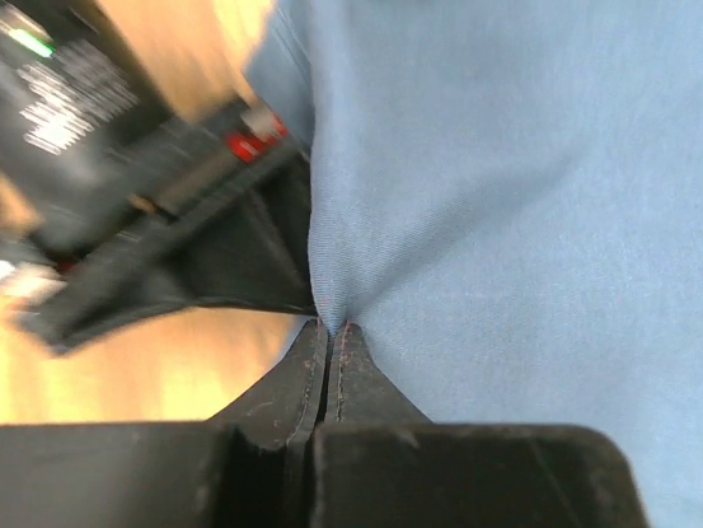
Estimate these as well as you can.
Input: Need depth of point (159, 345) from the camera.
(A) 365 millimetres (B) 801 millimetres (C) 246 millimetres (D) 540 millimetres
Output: C
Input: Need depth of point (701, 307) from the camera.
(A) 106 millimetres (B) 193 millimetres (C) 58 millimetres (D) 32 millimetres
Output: B
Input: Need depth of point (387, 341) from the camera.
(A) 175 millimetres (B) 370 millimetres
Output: A
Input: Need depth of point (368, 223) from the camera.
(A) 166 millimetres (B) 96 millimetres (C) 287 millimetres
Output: A
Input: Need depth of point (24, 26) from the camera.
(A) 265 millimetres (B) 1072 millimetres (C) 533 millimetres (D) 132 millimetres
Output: D
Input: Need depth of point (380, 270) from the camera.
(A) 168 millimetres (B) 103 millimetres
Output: A
